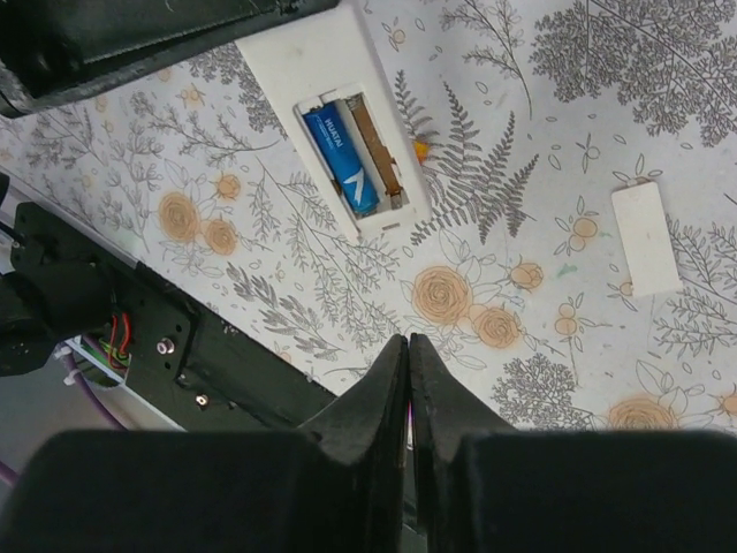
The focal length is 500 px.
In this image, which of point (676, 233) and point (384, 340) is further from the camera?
point (384, 340)

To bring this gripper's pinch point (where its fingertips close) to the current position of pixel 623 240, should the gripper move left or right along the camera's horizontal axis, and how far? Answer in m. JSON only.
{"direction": "right", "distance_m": 0.130}

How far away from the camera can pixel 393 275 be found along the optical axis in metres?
0.33

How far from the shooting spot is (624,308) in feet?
0.91

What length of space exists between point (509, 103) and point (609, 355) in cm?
16.0

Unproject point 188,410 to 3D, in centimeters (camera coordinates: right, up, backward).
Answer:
(-15.4, -11.6, -44.3)

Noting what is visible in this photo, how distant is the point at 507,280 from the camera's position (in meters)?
0.30

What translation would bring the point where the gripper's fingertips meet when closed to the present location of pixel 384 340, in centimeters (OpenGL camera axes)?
(-0.1, -2.5, -20.0)

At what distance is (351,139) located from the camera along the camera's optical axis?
6.65 inches

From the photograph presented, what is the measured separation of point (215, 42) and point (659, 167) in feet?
0.75

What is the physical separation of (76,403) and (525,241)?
0.46 meters

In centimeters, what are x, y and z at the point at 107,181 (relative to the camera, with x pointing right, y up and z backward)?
(-20.9, 7.6, -42.0)

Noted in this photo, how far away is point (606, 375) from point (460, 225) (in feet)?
0.42

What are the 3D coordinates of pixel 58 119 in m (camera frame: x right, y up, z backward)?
(-0.251, 0.128, -0.426)

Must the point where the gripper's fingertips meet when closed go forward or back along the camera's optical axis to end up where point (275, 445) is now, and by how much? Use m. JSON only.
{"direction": "back", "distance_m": 0.114}

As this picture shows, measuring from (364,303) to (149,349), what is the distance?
209mm

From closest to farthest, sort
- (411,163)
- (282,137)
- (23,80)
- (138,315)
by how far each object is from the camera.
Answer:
1. (23,80)
2. (411,163)
3. (282,137)
4. (138,315)

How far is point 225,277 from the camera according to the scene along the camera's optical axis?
39.4cm

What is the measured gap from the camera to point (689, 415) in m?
0.28

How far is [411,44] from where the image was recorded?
29.2 cm

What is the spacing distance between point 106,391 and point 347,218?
15.88 inches

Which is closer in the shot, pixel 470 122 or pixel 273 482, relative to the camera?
pixel 273 482

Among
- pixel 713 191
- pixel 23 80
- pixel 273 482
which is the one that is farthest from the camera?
pixel 713 191

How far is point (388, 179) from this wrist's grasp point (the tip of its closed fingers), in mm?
65

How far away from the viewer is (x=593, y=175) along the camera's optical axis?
267 mm

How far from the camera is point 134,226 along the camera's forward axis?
0.42 m

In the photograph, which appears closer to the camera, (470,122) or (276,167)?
(470,122)
